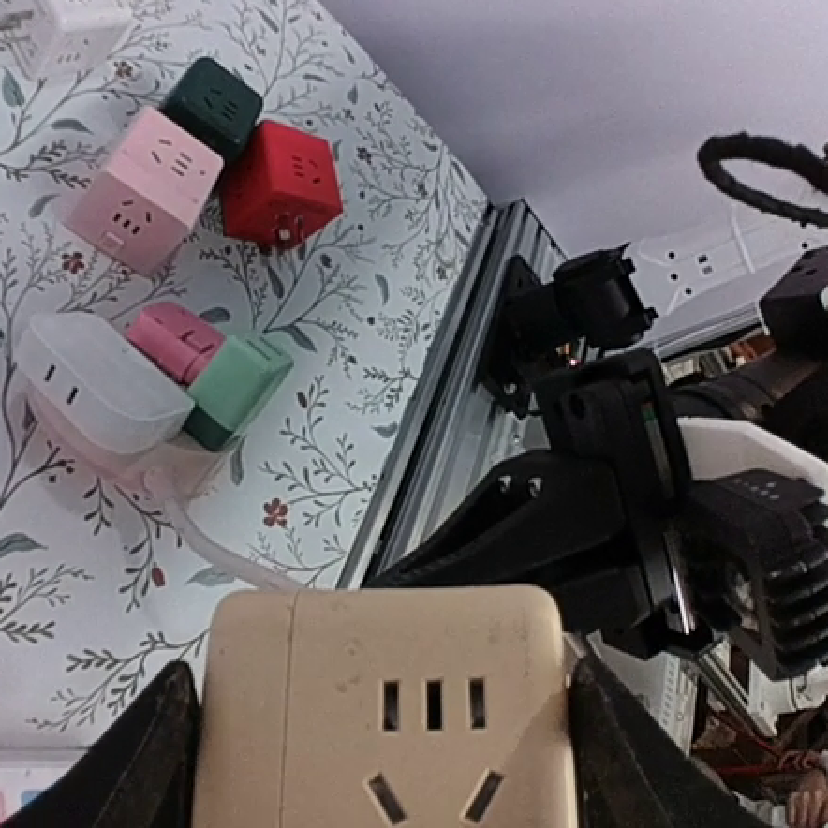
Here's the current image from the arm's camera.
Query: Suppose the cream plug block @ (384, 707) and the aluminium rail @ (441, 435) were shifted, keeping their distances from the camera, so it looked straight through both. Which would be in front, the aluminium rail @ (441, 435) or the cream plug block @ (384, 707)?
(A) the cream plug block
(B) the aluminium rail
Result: (A) the cream plug block
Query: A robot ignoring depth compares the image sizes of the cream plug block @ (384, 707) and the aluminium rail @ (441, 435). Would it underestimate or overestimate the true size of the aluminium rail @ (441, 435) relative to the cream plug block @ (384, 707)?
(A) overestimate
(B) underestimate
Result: (B) underestimate
